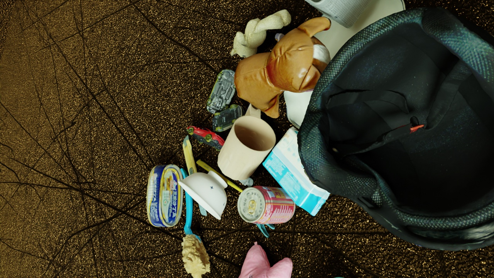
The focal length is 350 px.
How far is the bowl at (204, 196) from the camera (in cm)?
74.4
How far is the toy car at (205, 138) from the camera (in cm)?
79.9
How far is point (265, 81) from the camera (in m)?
0.72
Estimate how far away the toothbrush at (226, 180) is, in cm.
76.5
